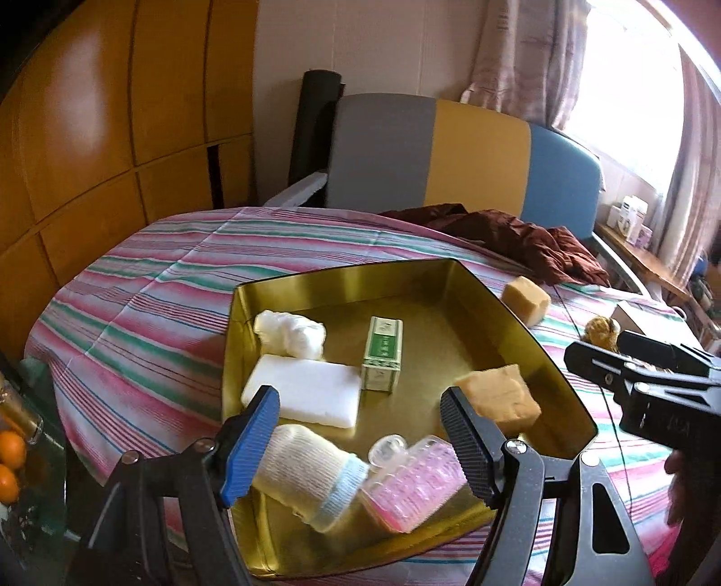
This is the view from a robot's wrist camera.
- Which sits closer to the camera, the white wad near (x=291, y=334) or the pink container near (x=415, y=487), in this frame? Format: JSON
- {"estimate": "pink container"}
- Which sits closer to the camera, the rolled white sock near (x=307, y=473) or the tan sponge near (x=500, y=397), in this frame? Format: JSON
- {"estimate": "rolled white sock"}
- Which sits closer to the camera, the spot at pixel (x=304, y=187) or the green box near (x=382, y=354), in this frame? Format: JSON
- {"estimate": "green box near (x=382, y=354)"}
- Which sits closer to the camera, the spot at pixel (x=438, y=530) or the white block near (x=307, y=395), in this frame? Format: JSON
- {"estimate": "spot at pixel (x=438, y=530)"}
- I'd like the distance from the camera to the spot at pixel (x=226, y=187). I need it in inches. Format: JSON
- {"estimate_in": 41.2}
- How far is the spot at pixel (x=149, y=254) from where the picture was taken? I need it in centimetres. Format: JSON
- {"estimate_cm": 44.5}
